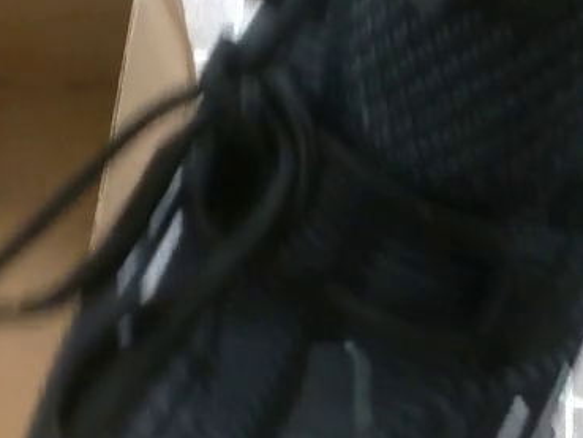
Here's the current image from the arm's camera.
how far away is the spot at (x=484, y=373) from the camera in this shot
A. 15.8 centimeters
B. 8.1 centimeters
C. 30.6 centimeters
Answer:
A
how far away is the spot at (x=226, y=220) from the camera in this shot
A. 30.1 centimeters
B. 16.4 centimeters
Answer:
B
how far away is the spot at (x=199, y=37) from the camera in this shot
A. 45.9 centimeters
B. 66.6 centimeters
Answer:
A
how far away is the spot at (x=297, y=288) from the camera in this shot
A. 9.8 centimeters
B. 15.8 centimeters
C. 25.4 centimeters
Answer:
B
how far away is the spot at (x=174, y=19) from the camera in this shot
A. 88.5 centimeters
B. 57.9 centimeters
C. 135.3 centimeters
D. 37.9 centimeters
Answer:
D
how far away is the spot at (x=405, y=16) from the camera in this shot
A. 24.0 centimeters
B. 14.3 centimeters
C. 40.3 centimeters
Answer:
B
